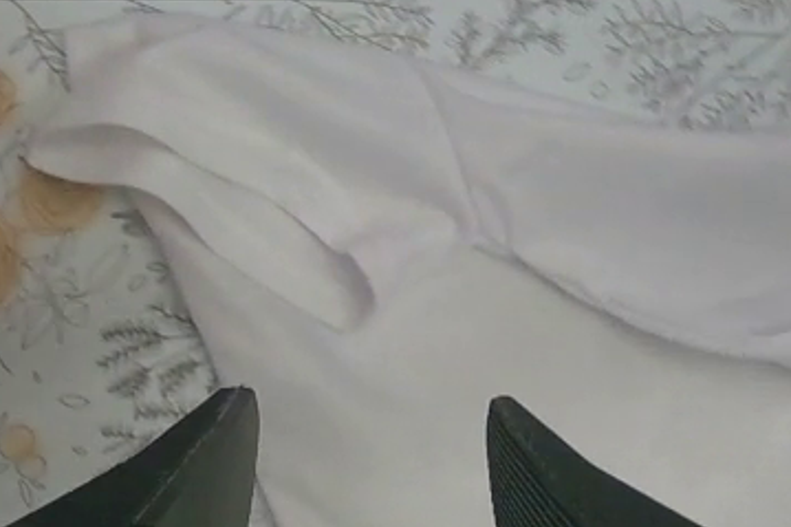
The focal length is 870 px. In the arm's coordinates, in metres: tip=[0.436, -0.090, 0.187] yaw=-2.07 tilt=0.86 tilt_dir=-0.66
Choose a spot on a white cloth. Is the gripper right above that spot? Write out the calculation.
White cloth: at (382, 226)
Spot straight below the gripper: (282, 342)
Error right in the picture ≈ 0.037 m
Error up in the picture ≈ 0.042 m
Picture right, in the arm's axes = (cos(yaw), sin(yaw)) = (cos(-2.07), sin(-2.07)) = (-0.479, -0.878)
Picture up, in the arm's axes = (-sin(yaw), cos(yaw)) = (0.878, -0.479)
Move = error right × picture right + error up × picture up = 0.037 × (-0.479, -0.878) + 0.042 × (0.878, -0.479) = (0.019, -0.053) m
Target = tip + move = (0.436, -0.090) + (0.019, -0.053) = (0.455, -0.143) m
Length of the move = √(0.019² + (-0.053)²) = 0.056 m
Lined up (within 0.02 m)? 0.056 ≥ 0.02, so no
